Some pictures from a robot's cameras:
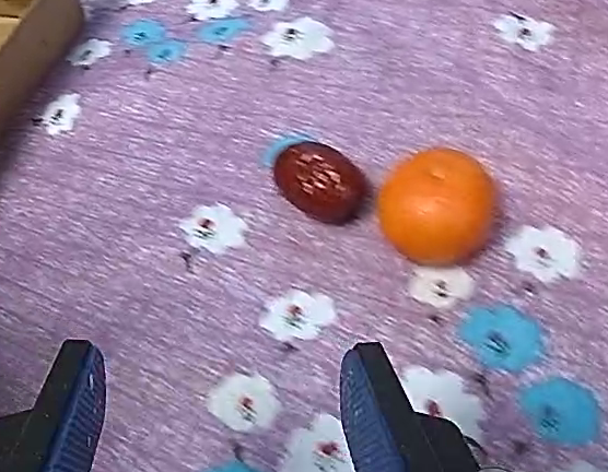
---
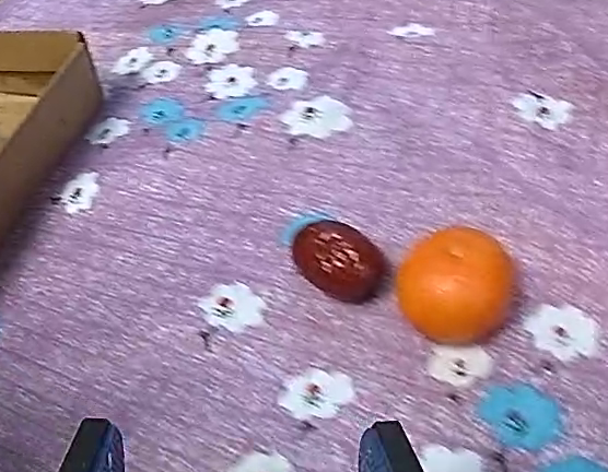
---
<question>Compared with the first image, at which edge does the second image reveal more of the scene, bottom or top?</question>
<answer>top</answer>
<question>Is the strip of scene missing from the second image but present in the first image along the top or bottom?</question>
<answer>bottom</answer>
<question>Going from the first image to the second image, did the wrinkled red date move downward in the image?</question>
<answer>yes</answer>
